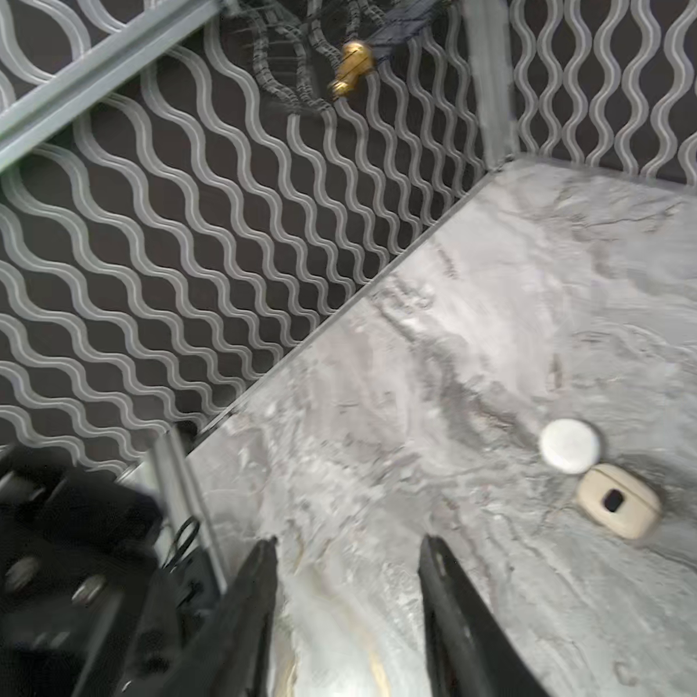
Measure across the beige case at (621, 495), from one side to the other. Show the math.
Actual size ≈ 4.5 cm
Edges: (603, 524), (634, 477)
Size in pixels = √((634 − 603)² + (524 − 477)²) = 56 px
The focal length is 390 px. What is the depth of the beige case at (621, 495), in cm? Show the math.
Distance from the camera = focal length × actual size ÷ size in pixels = 390 × 4.5 ÷ 56 = 31.3 cm
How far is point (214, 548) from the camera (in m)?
0.464
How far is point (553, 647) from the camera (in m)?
0.301
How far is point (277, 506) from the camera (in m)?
0.467
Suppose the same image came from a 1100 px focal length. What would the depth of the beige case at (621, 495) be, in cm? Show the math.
Distance from the camera = focal length × actual size ÷ size in pixels = 1100 × 4.5 ÷ 56 = 88.4 cm
